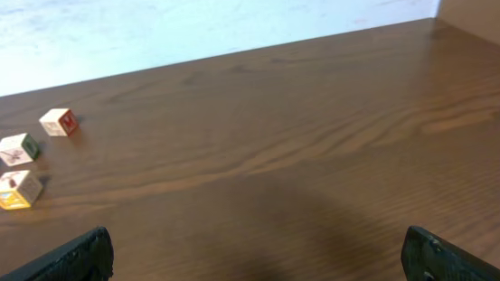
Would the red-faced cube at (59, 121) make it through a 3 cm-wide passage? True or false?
False
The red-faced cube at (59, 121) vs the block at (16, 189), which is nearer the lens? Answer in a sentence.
The block is closer.
